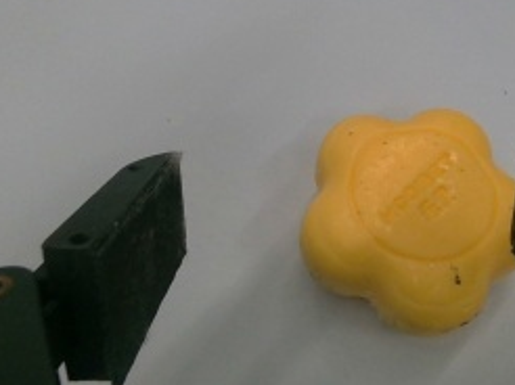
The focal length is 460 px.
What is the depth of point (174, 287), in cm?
14.1
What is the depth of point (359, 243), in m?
0.113
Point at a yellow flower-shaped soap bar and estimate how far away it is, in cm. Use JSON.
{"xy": [407, 216], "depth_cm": 11.5}
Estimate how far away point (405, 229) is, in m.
0.113
